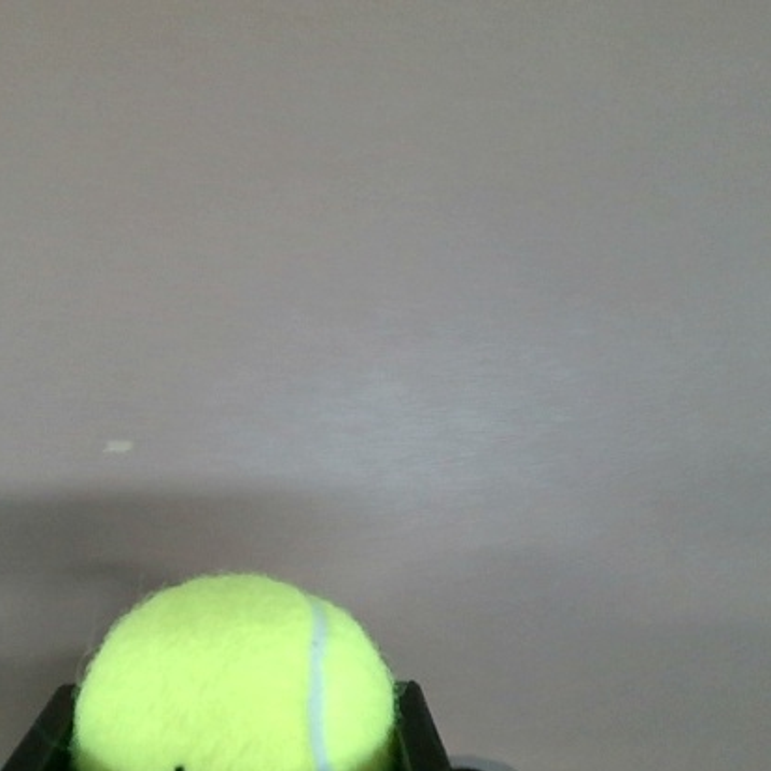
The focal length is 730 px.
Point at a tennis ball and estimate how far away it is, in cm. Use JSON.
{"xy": [234, 710], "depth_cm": 12.4}
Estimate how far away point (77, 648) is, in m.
0.245
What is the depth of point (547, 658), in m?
0.246
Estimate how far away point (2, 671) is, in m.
0.244
